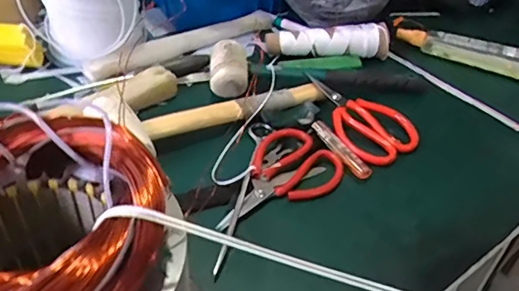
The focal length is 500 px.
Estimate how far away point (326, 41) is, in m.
0.701
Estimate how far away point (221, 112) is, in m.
0.582
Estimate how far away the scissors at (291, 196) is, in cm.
51.2
